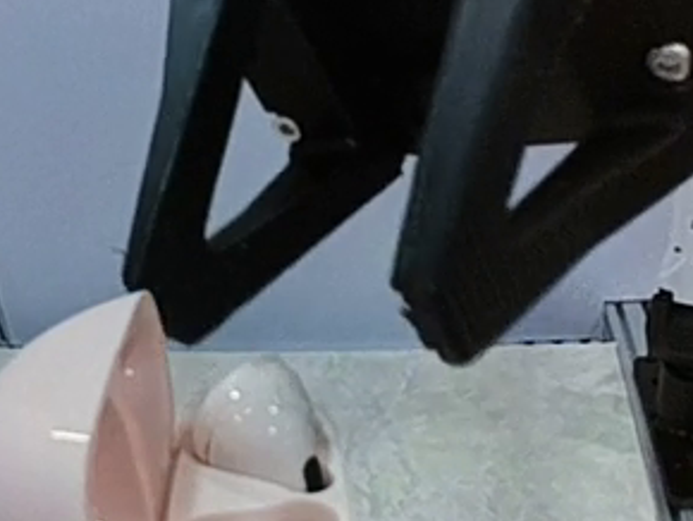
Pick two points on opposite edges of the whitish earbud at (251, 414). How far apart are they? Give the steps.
Real size ≈ 1.4 cm
Edge pixels: (203, 401), (325, 436)
Size in the image = sqrt((325 - 203)^2 + (436 - 401)^2) = 127 px
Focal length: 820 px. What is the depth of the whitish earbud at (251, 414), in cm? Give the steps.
Distance = focal length * real size / size in the image = 820 * 1.4 / 127 = 9.0 cm
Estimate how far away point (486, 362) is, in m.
0.754
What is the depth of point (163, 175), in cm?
11.8
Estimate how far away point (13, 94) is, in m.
0.874
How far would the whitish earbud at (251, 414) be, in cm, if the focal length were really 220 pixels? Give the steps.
Distance = focal length * real size / size in the image = 220 * 1.4 / 127 = 2.4 cm
